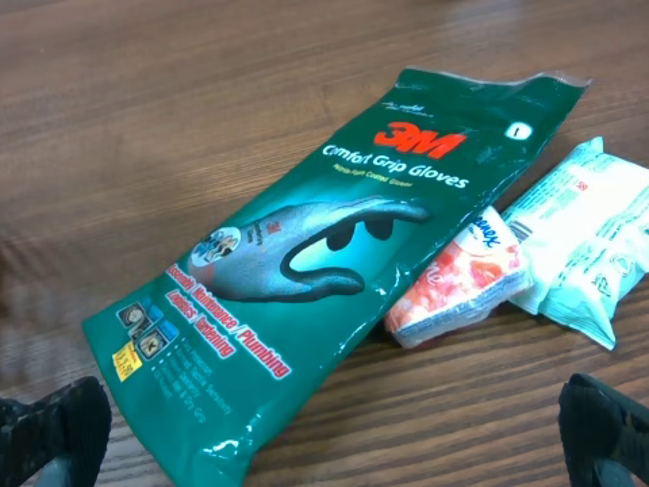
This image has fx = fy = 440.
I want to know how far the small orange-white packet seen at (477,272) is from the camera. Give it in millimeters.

Around 201 mm.

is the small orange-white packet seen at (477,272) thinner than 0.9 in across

No.

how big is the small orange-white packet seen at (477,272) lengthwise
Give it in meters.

Around 0.07 m long.

